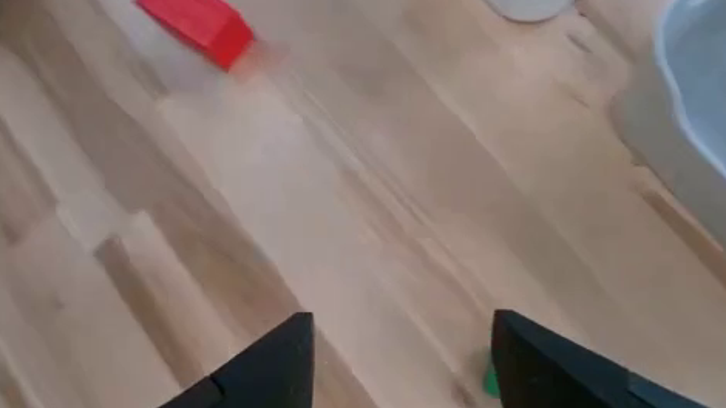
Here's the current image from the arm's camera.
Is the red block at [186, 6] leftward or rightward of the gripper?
left
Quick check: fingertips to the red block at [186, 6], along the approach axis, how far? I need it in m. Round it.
0.22
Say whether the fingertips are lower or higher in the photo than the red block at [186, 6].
lower
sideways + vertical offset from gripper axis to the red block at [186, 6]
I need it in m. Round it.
left: 0.11, then up: 0.08
